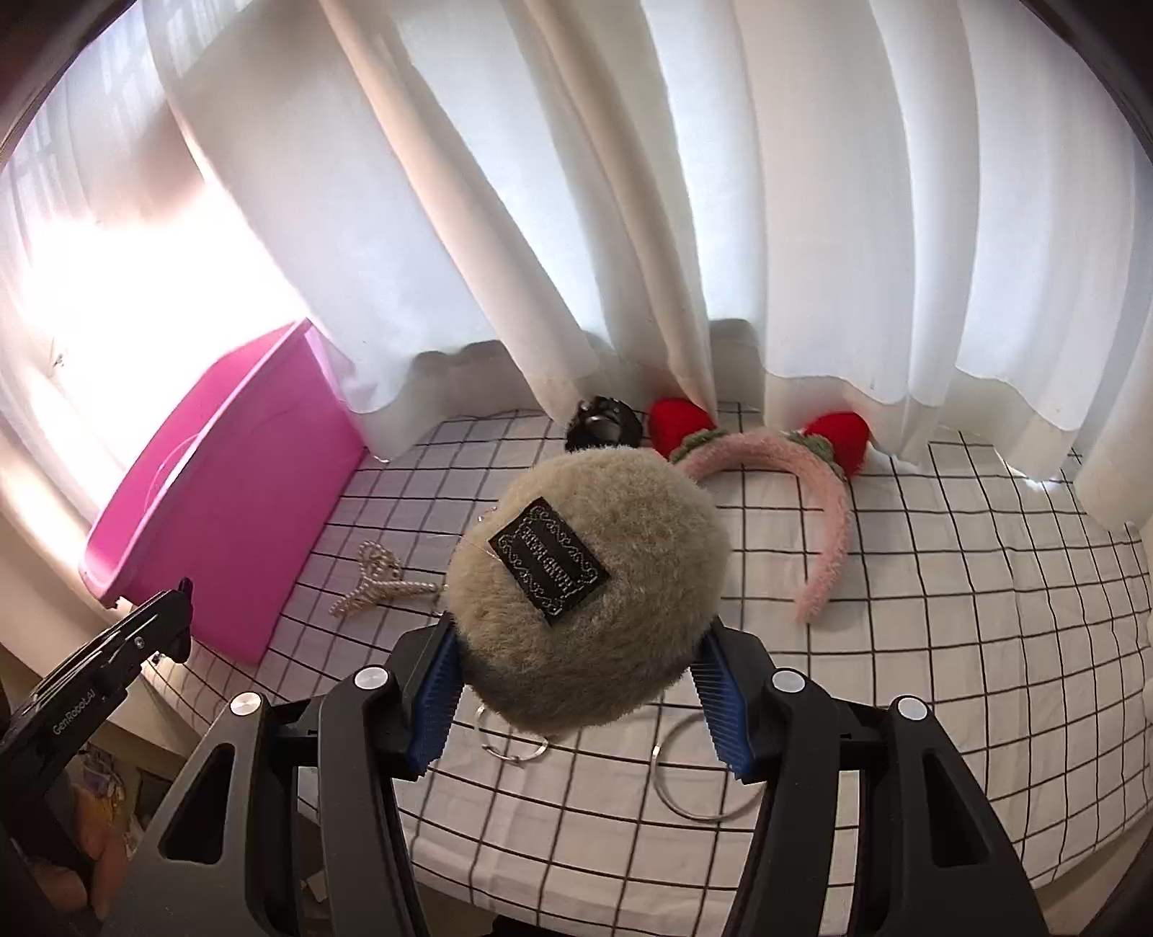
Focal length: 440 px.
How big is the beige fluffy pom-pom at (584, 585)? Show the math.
Physical size ≈ 5.7 cm
Endpoints: (499, 502), (677, 677)
Size in pixels = √((677 - 499)² + (677 - 502)²) = 250 px
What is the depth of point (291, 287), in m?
0.330
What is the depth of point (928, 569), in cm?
25.1
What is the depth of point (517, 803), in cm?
22.6
